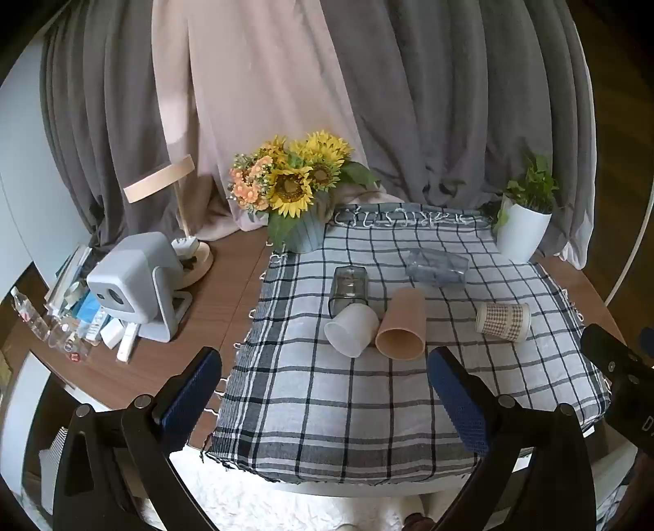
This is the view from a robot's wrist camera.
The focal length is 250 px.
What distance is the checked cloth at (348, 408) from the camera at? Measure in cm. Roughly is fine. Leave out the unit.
31
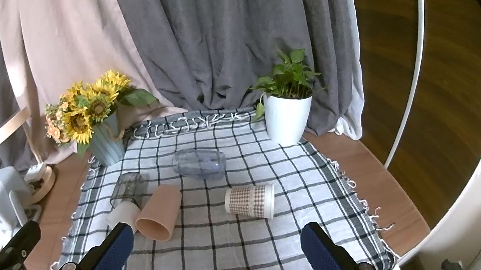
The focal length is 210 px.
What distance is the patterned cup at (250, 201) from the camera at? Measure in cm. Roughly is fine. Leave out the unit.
37
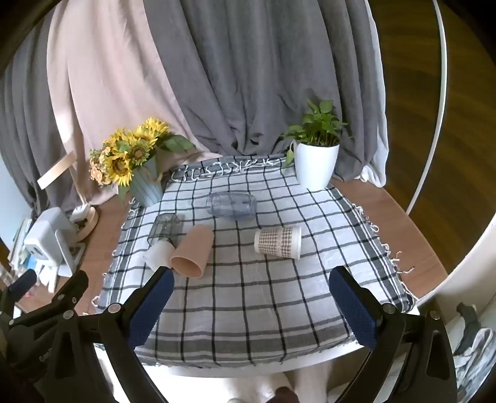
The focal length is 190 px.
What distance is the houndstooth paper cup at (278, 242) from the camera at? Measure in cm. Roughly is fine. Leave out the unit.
37
